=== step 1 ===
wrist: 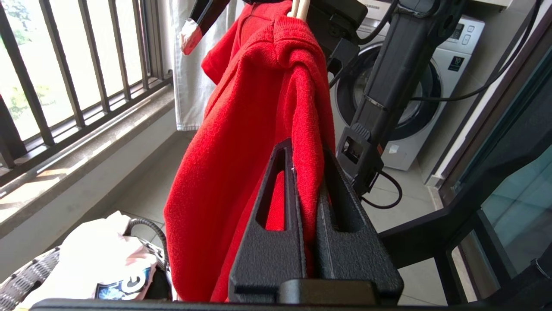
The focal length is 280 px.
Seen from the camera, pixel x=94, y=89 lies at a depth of 105.2 centimetres.
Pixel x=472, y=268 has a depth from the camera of 117.0 centimetres.
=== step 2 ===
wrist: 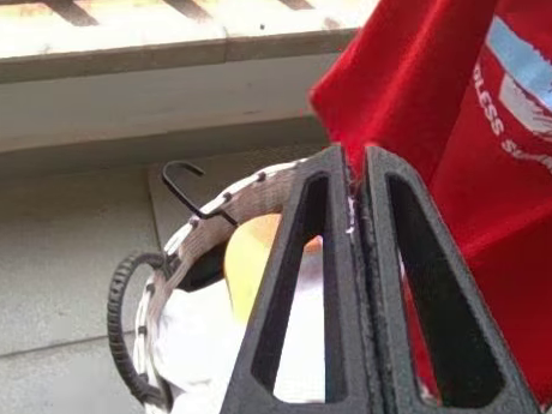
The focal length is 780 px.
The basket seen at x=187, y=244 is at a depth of 73.3 centimetres.
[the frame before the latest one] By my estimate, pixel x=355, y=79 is 139.1 centimetres from the camera.
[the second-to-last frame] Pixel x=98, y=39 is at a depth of 100.1 centimetres.
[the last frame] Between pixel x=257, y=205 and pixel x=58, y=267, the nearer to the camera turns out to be pixel x=257, y=205.
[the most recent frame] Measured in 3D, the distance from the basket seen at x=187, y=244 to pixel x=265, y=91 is 35.2 centimetres.
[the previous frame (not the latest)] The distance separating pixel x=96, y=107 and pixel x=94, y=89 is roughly 7.2 centimetres.
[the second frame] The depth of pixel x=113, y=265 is 104.8 centimetres.
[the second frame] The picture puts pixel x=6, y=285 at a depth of 101.3 centimetres.
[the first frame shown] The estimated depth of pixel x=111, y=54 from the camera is 107.8 centimetres.
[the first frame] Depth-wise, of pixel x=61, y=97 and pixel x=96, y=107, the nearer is pixel x=61, y=97.
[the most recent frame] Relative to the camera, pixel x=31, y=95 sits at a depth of 91.0 centimetres.
